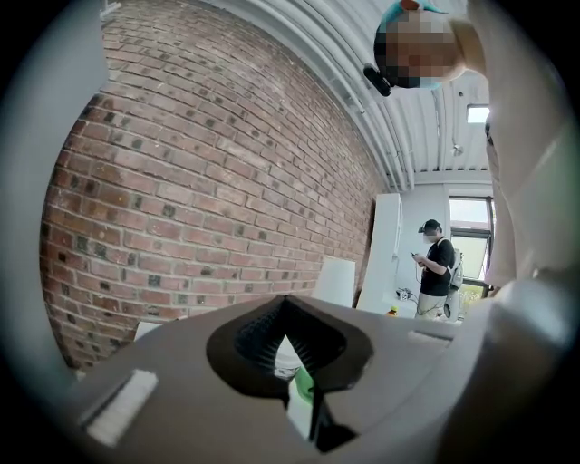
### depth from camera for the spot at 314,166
794 millimetres

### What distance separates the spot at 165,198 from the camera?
341 millimetres

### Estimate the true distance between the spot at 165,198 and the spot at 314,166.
773 millimetres

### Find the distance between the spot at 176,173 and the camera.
353 millimetres

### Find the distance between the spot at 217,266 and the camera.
468 millimetres

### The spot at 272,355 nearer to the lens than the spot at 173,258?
yep

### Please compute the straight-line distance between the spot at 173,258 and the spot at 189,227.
120 millimetres

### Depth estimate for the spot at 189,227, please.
400 millimetres

